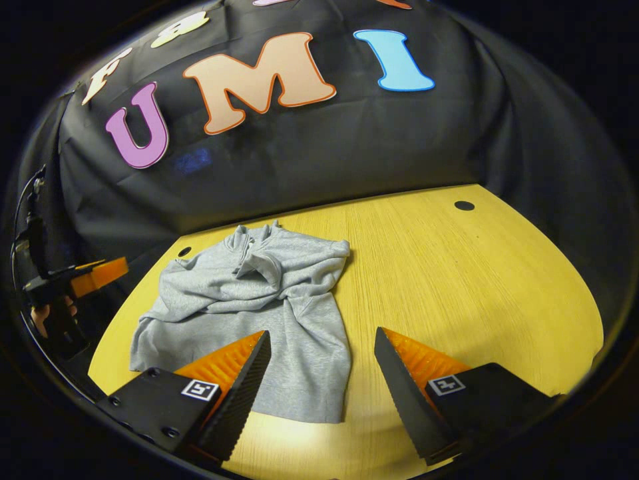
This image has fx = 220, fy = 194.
Between the point at (307, 399) and the point at (348, 92), the one closer to the camera is the point at (307, 399).
Checking the point at (369, 390) against the point at (427, 205), the farther from the camera turns out to be the point at (427, 205).
In this image, the depth of the point at (351, 150) is roughly 54.1 centimeters.
The range from the camera to the point at (269, 112) is 47.4 centimeters.
The point at (317, 118) has a depth from the camera of 48.9 centimeters.
